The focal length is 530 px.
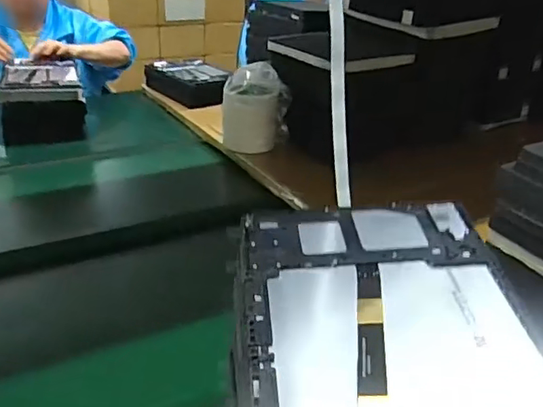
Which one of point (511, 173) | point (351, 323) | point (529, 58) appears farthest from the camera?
point (529, 58)

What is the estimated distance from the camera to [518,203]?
47.7cm

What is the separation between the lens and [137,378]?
48.6 cm

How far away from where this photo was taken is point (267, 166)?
97.0cm

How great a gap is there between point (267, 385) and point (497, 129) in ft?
3.070

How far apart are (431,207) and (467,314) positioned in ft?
0.308

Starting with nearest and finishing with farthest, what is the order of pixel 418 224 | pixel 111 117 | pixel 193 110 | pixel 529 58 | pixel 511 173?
pixel 418 224, pixel 511 173, pixel 529 58, pixel 193 110, pixel 111 117

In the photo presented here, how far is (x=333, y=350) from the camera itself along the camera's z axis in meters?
0.275

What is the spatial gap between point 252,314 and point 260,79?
0.698 m

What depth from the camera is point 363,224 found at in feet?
1.177

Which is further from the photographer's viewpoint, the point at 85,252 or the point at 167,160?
the point at 167,160

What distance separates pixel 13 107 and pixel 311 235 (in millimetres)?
740

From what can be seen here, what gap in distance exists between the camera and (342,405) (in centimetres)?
24.9

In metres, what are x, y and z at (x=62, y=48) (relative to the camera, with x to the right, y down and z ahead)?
(-0.454, -0.337, 1.119)

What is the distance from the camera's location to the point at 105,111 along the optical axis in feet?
4.361

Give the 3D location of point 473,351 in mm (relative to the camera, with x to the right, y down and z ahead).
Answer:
(102, 75, 275)

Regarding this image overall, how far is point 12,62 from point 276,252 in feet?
3.291

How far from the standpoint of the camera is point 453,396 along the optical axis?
25.4 cm

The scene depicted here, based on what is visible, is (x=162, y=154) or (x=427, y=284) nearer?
(x=427, y=284)

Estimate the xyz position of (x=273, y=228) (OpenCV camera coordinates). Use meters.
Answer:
(0.001, 0.017, 0.355)

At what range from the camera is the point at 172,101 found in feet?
3.883

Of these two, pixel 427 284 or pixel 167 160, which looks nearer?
pixel 427 284

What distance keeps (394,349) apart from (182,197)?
785mm
